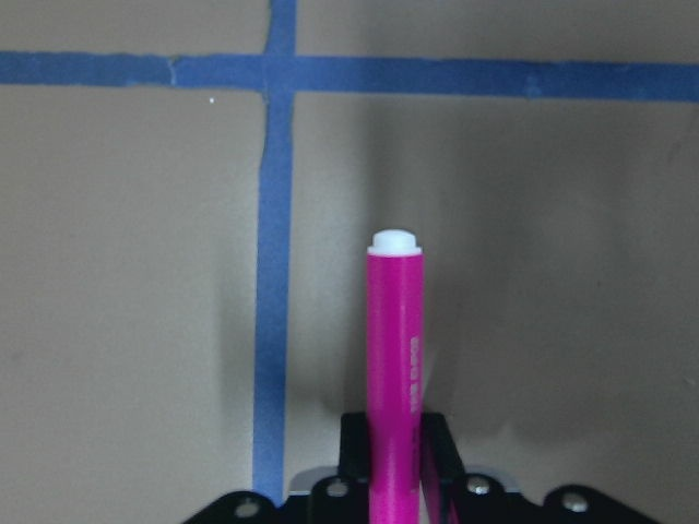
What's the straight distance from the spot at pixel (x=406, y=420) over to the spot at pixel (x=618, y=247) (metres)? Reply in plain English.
roughly 0.076 m
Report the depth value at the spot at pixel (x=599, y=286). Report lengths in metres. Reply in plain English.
I'd say 0.143 m.
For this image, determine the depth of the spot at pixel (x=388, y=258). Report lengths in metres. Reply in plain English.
I'd say 0.140 m.
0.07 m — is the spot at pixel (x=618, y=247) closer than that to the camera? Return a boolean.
False
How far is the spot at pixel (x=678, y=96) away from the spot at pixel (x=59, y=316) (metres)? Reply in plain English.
Somewhere around 0.188 m.
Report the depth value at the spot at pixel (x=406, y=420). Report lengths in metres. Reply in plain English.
Maybe 0.142 m.
